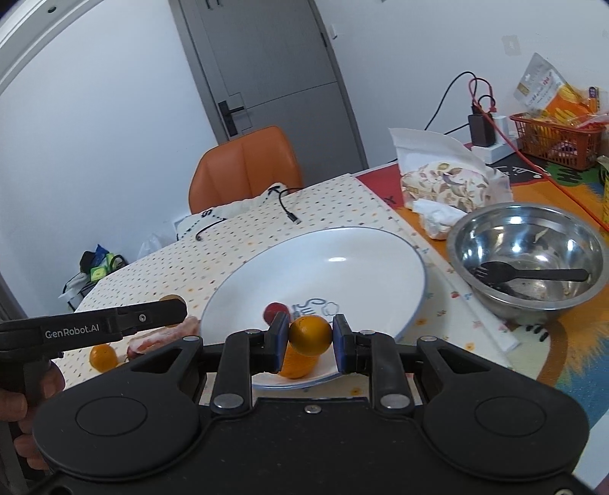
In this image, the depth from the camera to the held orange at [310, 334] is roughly 4.8 in.
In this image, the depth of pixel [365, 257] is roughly 11.5 in.
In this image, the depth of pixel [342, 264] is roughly 12.1 in.
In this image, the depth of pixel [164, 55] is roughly 51.3 in.
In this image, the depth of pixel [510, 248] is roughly 8.7 in.
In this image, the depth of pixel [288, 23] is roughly 54.4 in.
